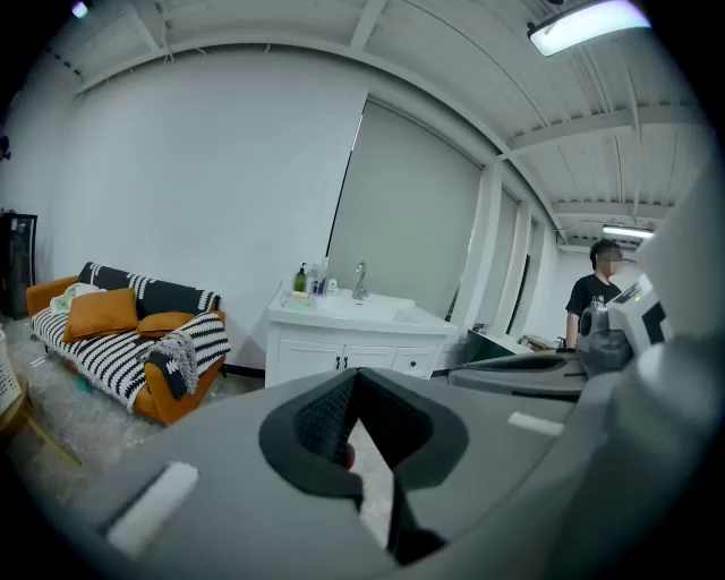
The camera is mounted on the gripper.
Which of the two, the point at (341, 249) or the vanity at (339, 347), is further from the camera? the point at (341, 249)
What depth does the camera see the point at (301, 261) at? about 1.07 m
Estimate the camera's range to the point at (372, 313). about 1.16 m
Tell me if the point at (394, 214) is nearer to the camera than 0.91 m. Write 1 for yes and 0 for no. 0
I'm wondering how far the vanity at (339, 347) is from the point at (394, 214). about 1.21 m
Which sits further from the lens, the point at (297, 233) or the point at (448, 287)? the point at (448, 287)
